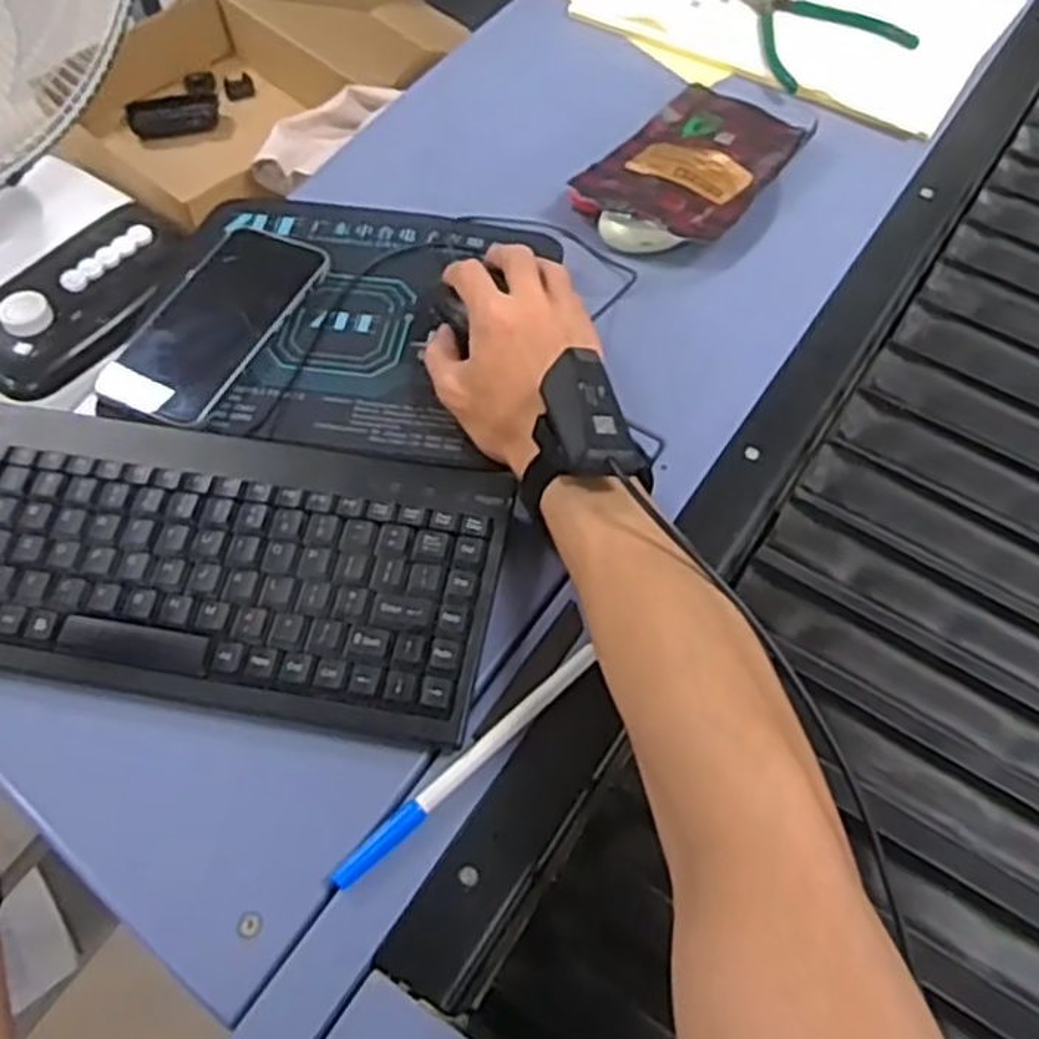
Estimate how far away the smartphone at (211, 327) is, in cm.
57.6
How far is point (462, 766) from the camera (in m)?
0.43
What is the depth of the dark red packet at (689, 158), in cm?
66.9
